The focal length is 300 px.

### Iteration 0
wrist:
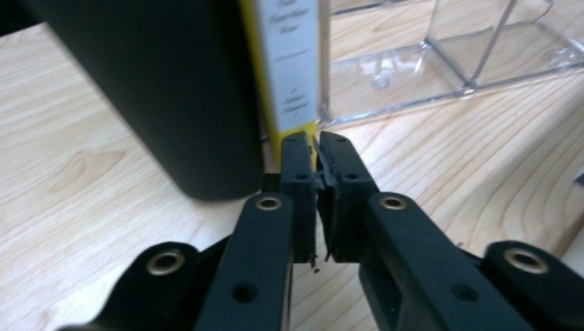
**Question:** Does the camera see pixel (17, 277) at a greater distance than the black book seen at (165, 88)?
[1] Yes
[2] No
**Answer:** [1]

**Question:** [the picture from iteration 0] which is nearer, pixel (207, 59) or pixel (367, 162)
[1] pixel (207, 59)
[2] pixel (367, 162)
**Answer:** [1]


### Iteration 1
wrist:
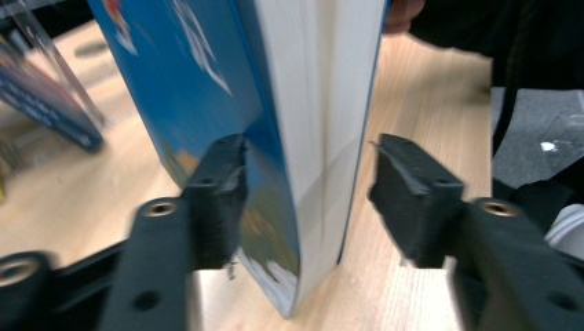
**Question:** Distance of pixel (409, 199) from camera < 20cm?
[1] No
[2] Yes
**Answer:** [2]

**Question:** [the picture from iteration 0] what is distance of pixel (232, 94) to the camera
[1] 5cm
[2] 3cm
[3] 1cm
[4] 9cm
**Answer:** [4]

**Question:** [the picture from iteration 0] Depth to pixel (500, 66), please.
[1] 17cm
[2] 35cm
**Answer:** [1]

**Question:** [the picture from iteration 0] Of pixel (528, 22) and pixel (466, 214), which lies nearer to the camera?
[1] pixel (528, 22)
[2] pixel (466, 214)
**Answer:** [2]

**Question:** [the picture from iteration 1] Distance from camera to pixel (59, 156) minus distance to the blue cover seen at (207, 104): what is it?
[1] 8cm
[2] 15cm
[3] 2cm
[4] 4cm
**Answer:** [2]

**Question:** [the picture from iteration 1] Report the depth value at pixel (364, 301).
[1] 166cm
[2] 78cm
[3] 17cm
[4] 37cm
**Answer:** [3]

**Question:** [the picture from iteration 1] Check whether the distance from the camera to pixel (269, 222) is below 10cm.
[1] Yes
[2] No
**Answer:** [2]

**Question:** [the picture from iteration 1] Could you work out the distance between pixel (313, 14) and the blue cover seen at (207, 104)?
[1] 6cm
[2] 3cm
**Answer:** [1]

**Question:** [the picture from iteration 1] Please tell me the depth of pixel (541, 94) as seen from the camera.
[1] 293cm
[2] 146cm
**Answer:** [2]

